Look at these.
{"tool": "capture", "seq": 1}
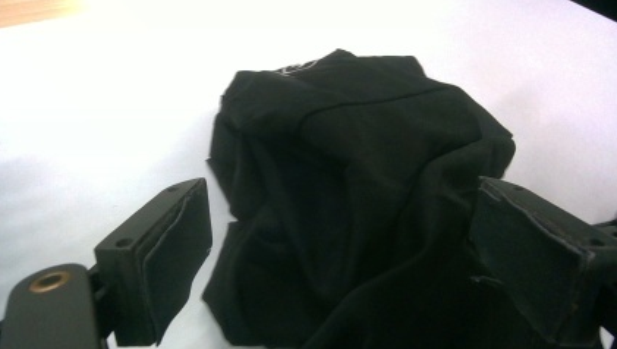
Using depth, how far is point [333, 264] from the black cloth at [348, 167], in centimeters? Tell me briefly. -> Around 5.1 cm, point to point.
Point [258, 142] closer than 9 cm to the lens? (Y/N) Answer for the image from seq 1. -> N
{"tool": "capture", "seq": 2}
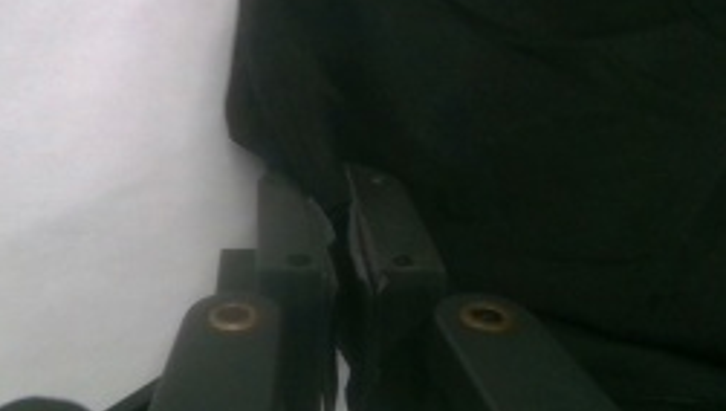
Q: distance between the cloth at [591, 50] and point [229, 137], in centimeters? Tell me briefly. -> Somewhere around 10.9 cm.
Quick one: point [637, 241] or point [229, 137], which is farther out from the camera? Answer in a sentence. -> Point [637, 241] is more distant.
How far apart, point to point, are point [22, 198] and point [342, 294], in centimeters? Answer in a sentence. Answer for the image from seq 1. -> They're about 17.5 cm apart.
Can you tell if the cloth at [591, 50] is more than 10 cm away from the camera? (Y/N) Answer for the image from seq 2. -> Y
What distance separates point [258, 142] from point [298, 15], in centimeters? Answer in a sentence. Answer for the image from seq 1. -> It's about 18.9 cm.
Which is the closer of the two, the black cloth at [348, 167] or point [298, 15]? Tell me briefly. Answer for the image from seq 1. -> The black cloth at [348, 167].
